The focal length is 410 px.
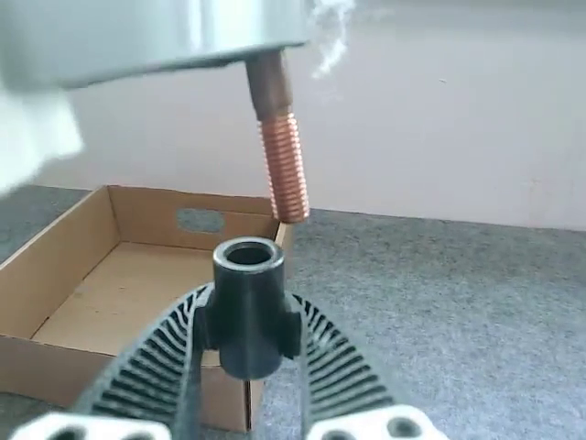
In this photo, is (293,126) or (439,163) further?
(439,163)

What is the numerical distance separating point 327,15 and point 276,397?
32.5cm

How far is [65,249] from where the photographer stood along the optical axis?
333 mm

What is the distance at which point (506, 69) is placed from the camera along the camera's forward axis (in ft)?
1.250

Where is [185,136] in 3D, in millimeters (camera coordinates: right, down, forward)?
(-130, -95, 468)

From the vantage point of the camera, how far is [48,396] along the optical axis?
255mm

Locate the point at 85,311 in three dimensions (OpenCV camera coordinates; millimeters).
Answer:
(-171, 73, 330)

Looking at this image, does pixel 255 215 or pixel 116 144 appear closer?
pixel 255 215

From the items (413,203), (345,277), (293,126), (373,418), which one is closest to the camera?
(373,418)

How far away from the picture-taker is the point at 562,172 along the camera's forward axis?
42.2 centimetres

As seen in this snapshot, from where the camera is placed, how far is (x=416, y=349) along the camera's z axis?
0.311m

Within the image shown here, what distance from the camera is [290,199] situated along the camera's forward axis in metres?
0.111

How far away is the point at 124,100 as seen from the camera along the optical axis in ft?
1.500

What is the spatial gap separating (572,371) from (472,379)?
0.076 metres

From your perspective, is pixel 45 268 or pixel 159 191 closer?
pixel 45 268

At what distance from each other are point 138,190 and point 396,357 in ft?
0.882

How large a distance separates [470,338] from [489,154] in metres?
0.199

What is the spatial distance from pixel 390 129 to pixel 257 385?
28.5 cm

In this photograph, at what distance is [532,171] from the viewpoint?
0.426 m

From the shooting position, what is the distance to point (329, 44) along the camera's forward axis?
1.293 ft

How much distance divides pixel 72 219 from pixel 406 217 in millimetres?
336

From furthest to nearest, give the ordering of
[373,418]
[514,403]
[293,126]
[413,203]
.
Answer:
[413,203], [514,403], [293,126], [373,418]

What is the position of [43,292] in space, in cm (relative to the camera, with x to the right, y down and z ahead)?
(-19.3, 5.5, 31.2)
